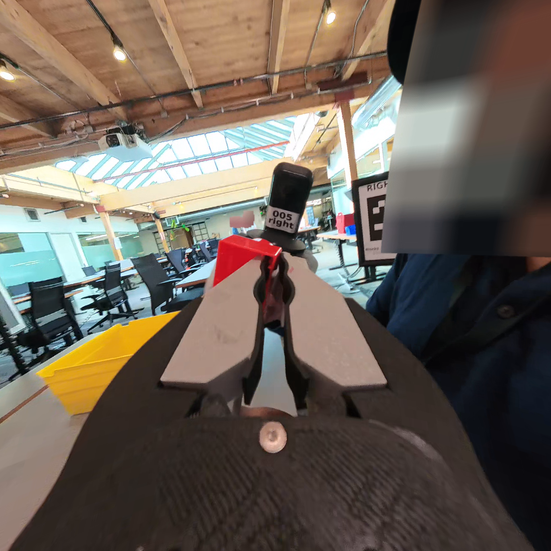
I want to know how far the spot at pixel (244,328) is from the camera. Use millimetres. I'd say 81 millimetres.
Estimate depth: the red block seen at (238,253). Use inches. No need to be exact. Close to 5 inches.
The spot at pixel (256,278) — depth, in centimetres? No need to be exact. Depth: 11 centimetres.
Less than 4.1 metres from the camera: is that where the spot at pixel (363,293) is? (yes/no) yes
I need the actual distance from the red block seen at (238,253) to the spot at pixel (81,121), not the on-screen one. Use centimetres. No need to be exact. Straight line: 549 centimetres.
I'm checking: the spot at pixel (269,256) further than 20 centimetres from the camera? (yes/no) no
